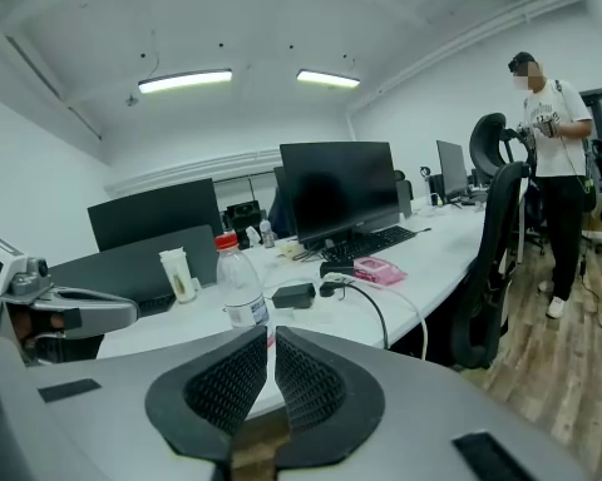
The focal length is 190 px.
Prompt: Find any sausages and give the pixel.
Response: This photo doesn't show any sausages.

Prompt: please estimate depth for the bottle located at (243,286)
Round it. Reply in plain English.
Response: The depth is 26 cm.

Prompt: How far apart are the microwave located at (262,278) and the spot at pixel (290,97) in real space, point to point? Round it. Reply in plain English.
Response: There isn't a microwave in this view.

